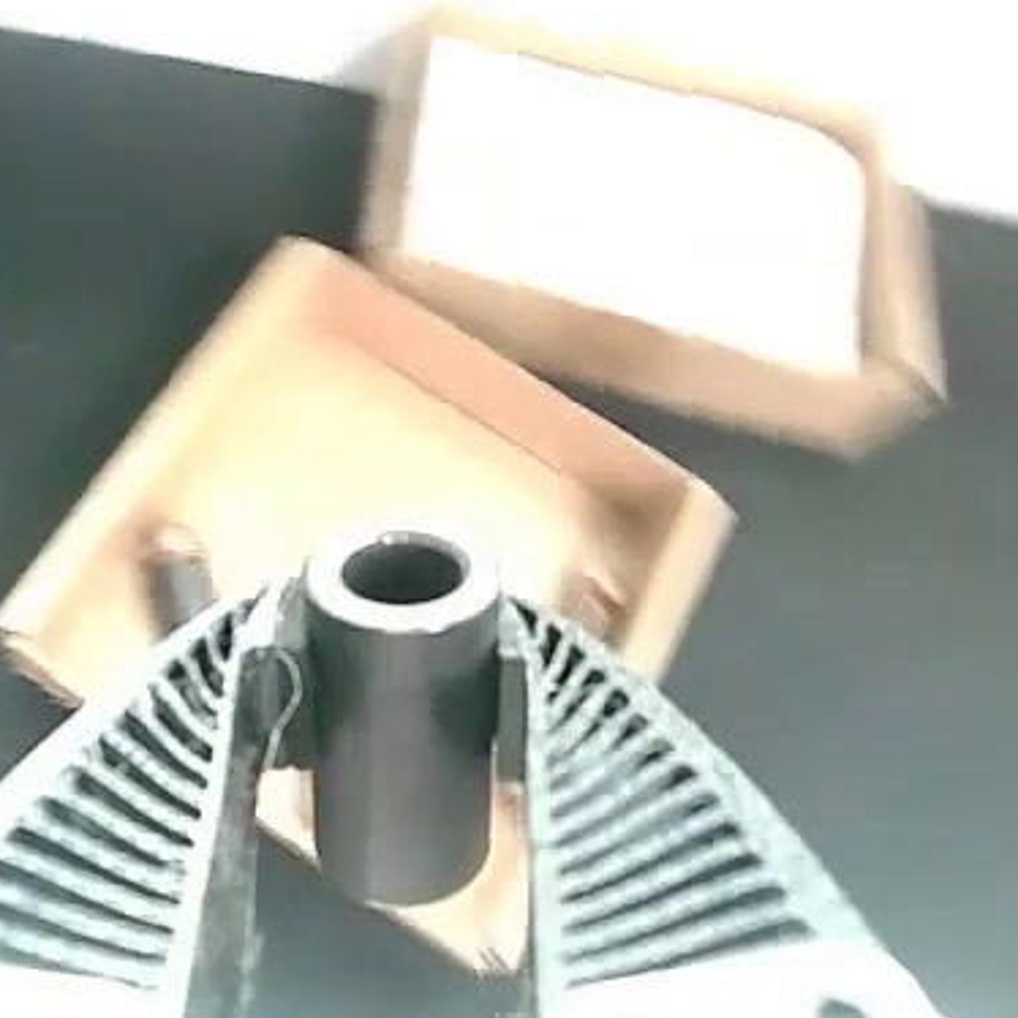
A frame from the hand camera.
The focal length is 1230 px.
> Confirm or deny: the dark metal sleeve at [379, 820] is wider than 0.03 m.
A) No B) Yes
A)
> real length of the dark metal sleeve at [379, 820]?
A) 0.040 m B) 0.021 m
A)
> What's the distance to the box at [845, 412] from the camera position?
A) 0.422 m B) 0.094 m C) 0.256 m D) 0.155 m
A)
